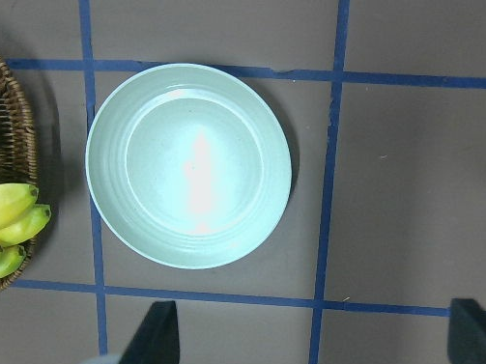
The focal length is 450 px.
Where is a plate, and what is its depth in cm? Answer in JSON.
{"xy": [189, 167], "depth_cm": 44.5}
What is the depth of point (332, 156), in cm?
44.3
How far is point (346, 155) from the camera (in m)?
0.442
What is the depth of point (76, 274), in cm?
48.8
